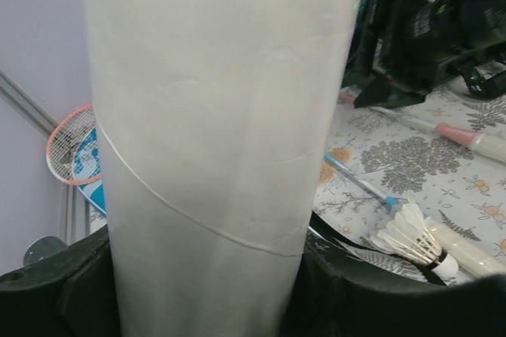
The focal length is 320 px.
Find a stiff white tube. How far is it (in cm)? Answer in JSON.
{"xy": [480, 265], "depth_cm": 31.8}
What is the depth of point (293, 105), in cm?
6.2
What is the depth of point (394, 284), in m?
0.061
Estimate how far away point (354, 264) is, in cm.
8.2
